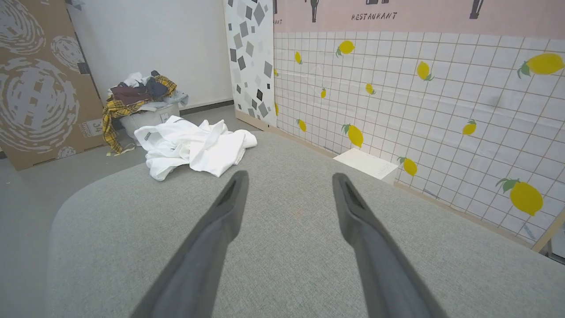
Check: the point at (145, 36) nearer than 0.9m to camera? No
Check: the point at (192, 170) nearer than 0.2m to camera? No
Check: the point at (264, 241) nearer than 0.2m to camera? No
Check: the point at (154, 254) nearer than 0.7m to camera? Yes
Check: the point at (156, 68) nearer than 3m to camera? Yes
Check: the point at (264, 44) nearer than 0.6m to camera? No
